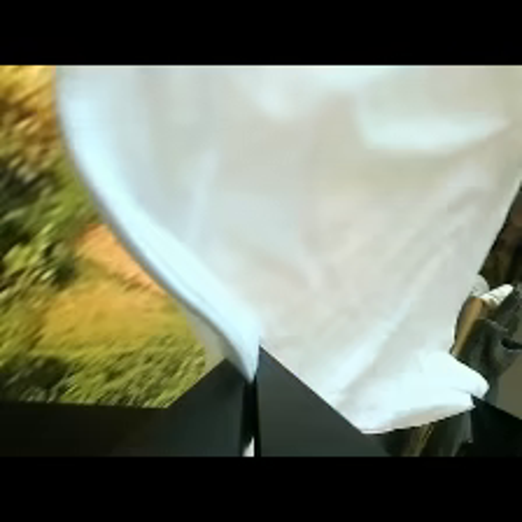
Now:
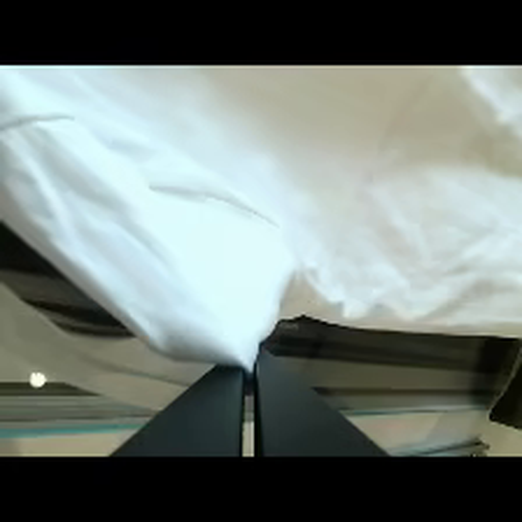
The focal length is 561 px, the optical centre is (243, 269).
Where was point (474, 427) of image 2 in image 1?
out of view
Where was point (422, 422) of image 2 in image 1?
out of view
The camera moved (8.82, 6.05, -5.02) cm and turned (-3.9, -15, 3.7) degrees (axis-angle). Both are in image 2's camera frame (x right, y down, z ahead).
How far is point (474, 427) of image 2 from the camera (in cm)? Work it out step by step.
Same point in image 1: out of view, so can't triangulate
Estimated depth ~ 72.5 cm
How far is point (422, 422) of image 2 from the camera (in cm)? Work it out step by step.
Same point in image 1: out of view, so can't triangulate
Estimated depth ~ 61.4 cm
